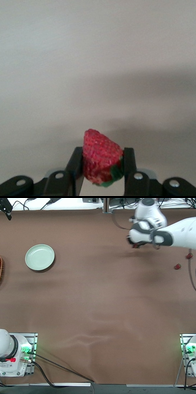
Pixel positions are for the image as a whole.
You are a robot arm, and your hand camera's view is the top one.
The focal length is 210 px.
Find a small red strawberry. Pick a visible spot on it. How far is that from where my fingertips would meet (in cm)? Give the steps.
Where the fingertips would meet: pixel (105, 160), depth: about 16.4 cm
Small red strawberry: pixel (100, 158), depth: about 13.8 cm
Ahead = object depth - fingertip depth = 13.8 - 16.4 = -2.6 cm
Right of the fingertips: about -0.1 cm
Down from the fingertips: about -1.0 cm
Straight-line distance = sqrt(ahead^2 + right^2 + down^2) = sqrt((-2.6)^2 + (-0.1)^2 + (-1.0)^2) = 2.8 cm
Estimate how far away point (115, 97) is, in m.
0.20
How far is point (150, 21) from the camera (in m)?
0.19
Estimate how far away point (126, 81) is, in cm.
20.0
